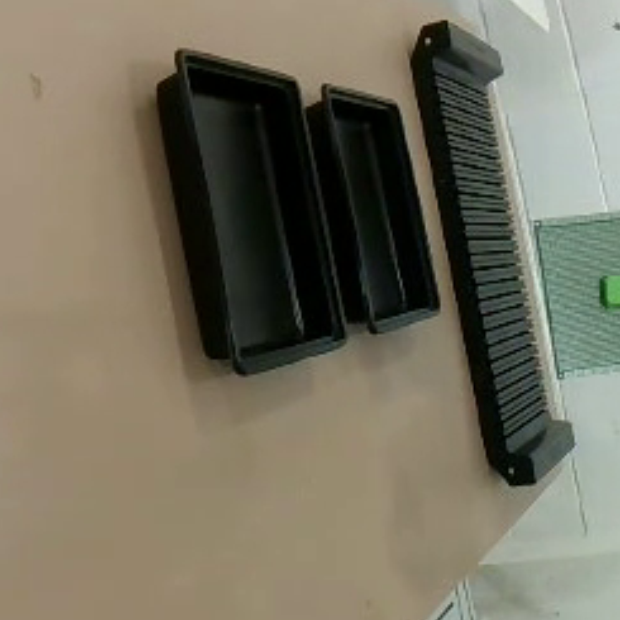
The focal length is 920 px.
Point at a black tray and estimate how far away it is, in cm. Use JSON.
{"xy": [244, 180], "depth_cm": 57.5}
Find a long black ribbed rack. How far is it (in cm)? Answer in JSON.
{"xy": [525, 441], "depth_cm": 96.3}
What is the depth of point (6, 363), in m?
0.376
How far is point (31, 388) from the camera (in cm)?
38.9
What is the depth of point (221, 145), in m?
0.553
